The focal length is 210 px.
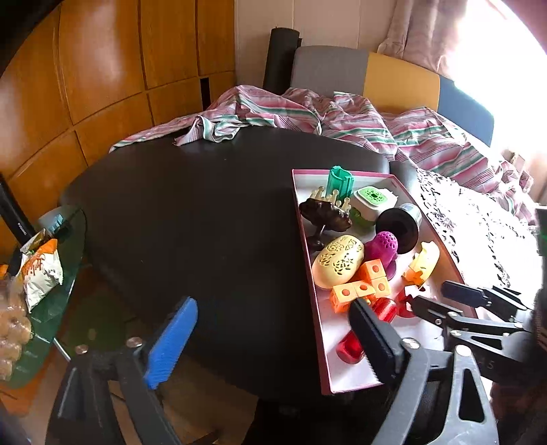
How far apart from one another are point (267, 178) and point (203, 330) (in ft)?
0.88

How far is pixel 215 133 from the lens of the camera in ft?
1.60

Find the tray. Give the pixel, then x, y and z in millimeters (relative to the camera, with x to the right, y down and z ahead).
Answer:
(349, 377), at (67, 119, 145)

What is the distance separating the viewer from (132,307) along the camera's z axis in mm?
194

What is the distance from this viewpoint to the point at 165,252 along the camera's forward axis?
248mm

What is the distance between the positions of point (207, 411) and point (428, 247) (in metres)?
0.83

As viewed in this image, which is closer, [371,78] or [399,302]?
[399,302]

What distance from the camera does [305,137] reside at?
507 millimetres

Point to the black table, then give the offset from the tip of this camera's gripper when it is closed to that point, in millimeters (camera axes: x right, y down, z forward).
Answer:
(191, 212), offset (-120, -75, 169)

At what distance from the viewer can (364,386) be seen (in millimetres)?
117

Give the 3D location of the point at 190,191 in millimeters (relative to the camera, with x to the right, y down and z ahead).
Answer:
(-140, -82, 338)

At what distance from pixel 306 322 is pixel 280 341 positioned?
3.1 cm

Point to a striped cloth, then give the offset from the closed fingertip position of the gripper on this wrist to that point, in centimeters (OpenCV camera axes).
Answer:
(308, 116), offset (11.4, -41.4, 43.6)

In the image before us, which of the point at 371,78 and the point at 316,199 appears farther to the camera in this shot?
the point at 371,78

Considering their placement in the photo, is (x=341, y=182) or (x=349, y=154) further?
(x=349, y=154)

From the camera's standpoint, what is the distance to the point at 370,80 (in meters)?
0.69

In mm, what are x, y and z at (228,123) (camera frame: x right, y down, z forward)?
(-127, -346, 548)

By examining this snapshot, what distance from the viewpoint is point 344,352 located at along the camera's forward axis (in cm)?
14.3

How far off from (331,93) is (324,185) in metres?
0.80

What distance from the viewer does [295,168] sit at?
38.5 centimetres
